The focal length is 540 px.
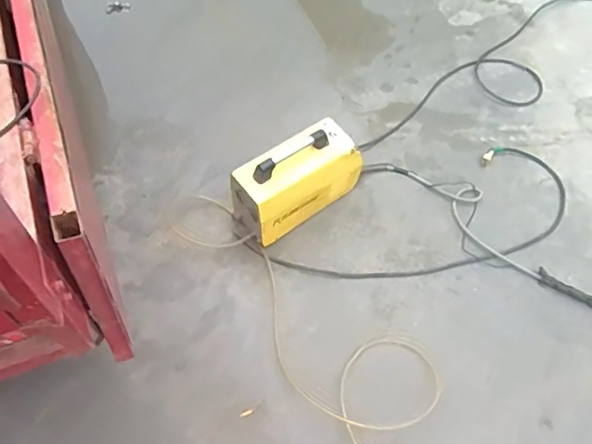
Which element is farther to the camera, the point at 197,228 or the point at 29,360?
the point at 197,228

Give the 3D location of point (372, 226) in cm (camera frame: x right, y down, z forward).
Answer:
(25.1, 1.4, 175.6)

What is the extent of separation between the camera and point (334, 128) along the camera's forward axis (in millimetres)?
1616

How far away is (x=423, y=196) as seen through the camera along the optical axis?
6.034ft

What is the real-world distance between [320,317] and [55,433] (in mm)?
776

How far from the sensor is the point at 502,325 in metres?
1.606

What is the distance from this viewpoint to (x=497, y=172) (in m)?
1.919

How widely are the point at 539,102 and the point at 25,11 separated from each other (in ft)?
5.943

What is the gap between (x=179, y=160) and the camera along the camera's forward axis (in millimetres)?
1896

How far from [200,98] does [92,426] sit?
116.9 centimetres

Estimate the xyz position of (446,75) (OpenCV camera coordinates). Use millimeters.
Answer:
(606, -589, 2164)

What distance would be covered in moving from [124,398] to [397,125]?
4.328 ft

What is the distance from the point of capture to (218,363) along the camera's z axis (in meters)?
1.492

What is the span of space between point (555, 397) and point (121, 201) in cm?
146.4

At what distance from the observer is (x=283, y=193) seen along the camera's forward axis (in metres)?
1.559

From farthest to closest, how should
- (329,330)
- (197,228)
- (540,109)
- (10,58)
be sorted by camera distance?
(540,109)
(197,228)
(329,330)
(10,58)

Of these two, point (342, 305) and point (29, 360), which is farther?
point (342, 305)

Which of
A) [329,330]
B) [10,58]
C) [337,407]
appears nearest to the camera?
[10,58]

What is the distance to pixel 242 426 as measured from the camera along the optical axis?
1385 mm

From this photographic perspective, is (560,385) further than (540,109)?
No

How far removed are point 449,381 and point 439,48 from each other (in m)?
1.407

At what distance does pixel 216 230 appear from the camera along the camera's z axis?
1731mm

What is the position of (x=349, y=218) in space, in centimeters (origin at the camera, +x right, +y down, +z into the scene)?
(17.4, -1.1, 176.3)
